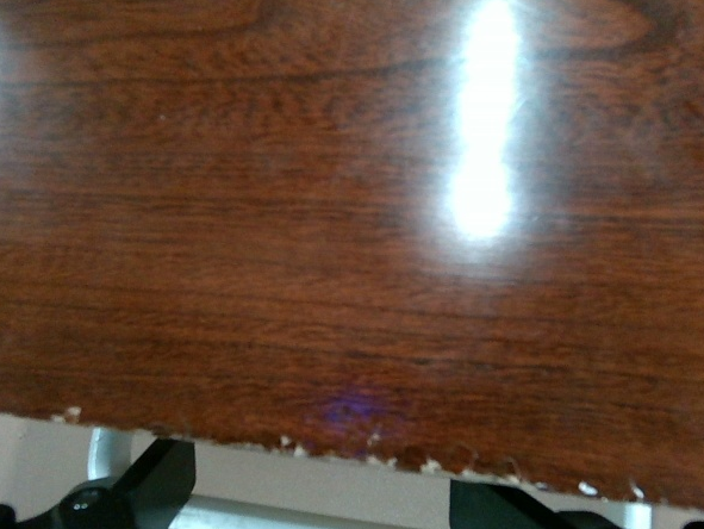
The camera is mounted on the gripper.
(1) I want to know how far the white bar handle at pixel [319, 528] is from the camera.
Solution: Estimated at 5.5 inches.
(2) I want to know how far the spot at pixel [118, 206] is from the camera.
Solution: Estimated at 3.9 inches.
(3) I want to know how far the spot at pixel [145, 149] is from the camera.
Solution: Estimated at 4.0 inches.
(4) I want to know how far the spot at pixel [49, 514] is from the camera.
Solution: Estimated at 4.1 inches.
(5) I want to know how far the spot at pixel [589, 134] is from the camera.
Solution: Estimated at 3.7 inches.
